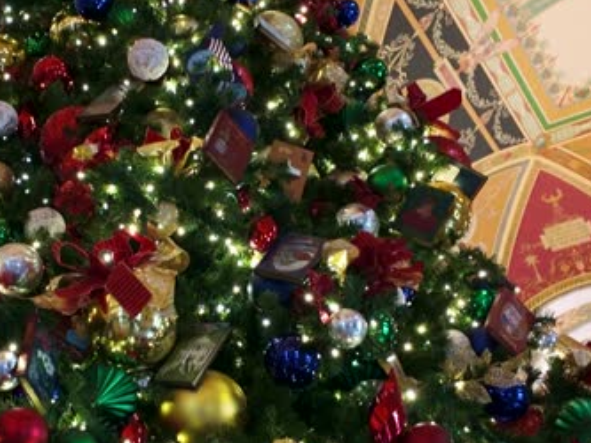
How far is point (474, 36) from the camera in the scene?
296 inches

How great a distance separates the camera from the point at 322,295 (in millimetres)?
1604

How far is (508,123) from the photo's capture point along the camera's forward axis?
8.57m

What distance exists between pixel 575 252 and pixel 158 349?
8.76m

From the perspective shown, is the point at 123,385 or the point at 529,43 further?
the point at 529,43

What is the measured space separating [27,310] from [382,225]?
1031 mm

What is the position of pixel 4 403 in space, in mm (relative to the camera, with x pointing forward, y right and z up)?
(1240, -446, -279)

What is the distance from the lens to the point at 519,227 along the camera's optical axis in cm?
938

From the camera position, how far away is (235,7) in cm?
217

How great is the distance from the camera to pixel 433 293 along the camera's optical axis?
6.38ft

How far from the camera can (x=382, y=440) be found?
1415 mm

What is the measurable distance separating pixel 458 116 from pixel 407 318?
21.5 feet

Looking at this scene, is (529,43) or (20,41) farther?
(529,43)

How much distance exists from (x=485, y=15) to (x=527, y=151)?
1.96 meters

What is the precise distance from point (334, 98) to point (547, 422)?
38.4 inches

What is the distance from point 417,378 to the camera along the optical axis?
1641 millimetres

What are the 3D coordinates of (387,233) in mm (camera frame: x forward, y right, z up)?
(2144, 227, -30)

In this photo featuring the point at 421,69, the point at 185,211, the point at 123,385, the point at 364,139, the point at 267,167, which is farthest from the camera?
the point at 421,69

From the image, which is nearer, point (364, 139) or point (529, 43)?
point (364, 139)

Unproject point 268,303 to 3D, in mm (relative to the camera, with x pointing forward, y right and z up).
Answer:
(1613, -53, -159)

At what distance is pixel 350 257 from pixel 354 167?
1.98 ft

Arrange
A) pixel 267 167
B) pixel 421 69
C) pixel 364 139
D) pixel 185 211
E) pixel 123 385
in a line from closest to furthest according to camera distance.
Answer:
pixel 123 385, pixel 185 211, pixel 267 167, pixel 364 139, pixel 421 69

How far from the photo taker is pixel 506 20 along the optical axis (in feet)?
24.7
